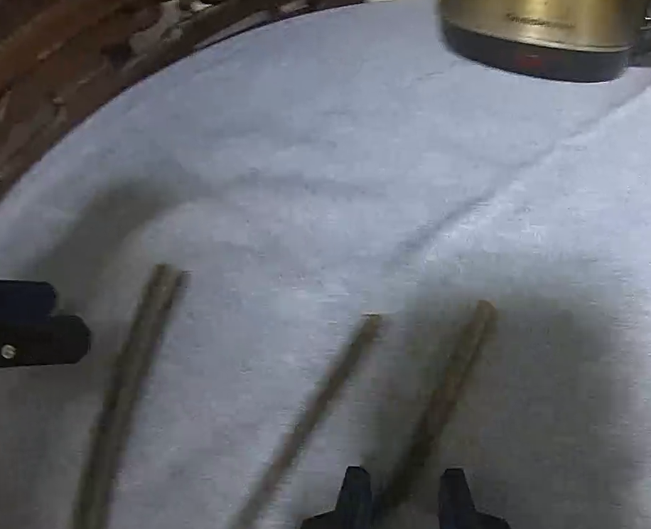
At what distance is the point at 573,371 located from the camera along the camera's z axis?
0.412 feet

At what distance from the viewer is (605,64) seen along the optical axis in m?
0.246

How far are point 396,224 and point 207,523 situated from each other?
137 millimetres

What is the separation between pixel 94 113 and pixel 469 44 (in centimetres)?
36.2

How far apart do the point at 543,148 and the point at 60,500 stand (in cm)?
27.9

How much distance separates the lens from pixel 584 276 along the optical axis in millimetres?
149

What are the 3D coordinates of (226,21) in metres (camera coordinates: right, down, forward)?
(-0.144, -0.334, 0.518)

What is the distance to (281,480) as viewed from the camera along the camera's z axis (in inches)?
4.85

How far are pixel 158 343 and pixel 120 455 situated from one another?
0.158 feet

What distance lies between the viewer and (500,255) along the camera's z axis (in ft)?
0.537

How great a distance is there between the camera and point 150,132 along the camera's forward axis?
0.311 metres

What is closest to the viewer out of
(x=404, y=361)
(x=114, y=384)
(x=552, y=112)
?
(x=404, y=361)

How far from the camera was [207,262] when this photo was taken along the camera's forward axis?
0.195 meters

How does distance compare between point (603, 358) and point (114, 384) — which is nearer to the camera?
point (603, 358)

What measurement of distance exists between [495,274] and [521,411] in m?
0.056

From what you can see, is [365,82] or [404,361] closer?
[404,361]

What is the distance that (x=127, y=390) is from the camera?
16.0cm

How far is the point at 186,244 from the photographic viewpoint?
207 mm

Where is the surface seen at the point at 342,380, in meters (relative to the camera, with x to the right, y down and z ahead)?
(0.005, 0.038, 0.142)

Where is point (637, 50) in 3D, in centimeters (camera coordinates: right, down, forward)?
(22.5, -18.8, 25.0)

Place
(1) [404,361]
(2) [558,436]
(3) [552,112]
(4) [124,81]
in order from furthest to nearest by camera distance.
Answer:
(4) [124,81], (3) [552,112], (1) [404,361], (2) [558,436]

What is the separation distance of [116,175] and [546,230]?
269 mm

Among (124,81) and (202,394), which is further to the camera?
(124,81)
